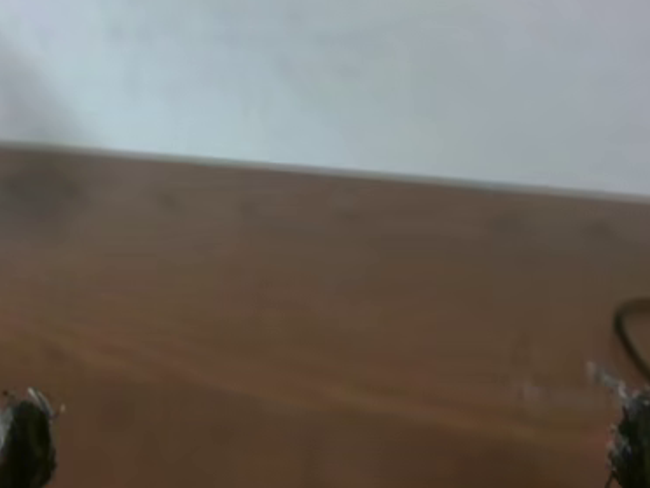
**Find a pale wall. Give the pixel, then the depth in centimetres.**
<325, 44>, 58.2 centimetres

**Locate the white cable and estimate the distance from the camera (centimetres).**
White cable not found

